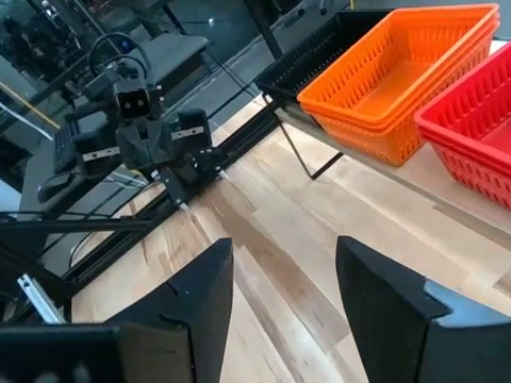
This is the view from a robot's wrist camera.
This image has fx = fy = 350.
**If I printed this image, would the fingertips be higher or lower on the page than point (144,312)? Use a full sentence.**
In the image, the fingertips appear higher than point (144,312).

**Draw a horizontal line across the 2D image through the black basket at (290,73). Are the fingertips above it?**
No.

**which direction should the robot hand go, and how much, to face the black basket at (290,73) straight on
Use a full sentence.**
The alignment correction needed for the black basket in the gripper frame is 1.5 in to the right and 1.7 in up.

